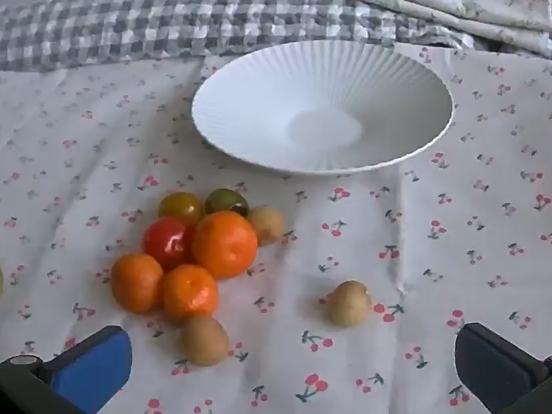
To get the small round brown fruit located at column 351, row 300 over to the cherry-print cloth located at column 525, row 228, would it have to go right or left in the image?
right
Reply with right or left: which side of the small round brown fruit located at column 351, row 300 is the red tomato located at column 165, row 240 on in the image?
left
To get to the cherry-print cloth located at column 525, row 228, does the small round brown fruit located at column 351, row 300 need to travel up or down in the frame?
up
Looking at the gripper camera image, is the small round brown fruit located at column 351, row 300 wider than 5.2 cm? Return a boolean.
false
